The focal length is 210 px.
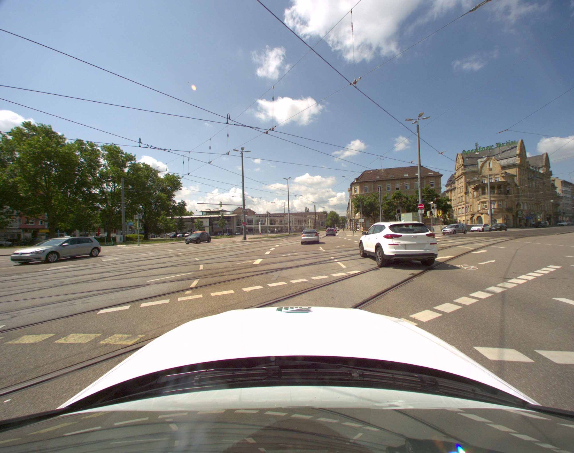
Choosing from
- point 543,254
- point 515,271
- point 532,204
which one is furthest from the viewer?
point 532,204

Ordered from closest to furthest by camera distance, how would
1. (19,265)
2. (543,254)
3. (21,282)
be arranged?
(21,282)
(543,254)
(19,265)

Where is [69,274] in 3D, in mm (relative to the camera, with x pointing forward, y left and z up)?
(8024, 8292, -1831)

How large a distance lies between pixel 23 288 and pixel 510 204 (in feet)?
286

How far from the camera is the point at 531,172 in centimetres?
7153

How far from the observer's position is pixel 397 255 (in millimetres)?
6828

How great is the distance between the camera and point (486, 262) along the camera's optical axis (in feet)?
25.7

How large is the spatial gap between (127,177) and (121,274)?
44.1 metres

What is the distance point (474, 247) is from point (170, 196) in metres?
59.4

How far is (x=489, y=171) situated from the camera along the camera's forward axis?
6240 centimetres

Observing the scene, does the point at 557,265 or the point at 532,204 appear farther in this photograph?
the point at 532,204

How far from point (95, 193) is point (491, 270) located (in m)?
54.4

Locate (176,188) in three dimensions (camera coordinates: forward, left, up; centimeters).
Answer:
(5711, 3057, 975)

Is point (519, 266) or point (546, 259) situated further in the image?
point (546, 259)

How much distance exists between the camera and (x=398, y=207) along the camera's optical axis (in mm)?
64744

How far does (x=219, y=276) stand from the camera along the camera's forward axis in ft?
22.2

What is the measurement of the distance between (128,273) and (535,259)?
15611 mm

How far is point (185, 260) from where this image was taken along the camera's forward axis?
1136 cm

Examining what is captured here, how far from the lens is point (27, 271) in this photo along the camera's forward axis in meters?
9.46

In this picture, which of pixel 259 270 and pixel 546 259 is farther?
pixel 546 259

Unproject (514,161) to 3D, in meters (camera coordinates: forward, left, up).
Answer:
(65.01, -67.78, 19.04)

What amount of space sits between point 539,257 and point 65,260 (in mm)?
24217

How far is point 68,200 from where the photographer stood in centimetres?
4072
